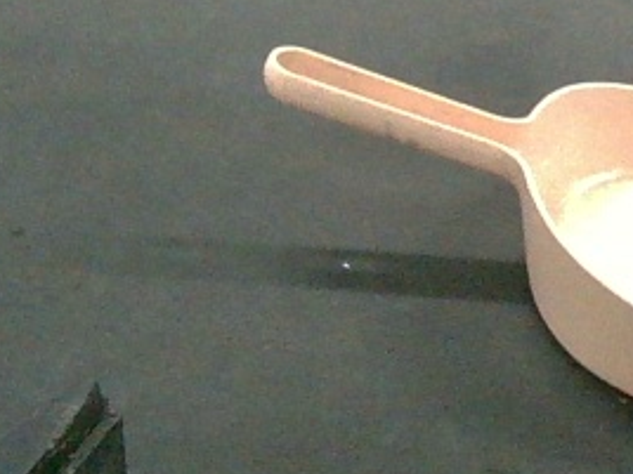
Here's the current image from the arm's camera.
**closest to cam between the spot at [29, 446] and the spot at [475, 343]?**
It looks like the spot at [29, 446] is nearer.

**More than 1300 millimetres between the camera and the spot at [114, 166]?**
No.

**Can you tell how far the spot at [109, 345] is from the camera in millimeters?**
429 millimetres from the camera.

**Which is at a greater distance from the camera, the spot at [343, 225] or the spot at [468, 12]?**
The spot at [468, 12] is the farther one.

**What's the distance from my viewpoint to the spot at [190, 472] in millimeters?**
Depth: 367 millimetres.

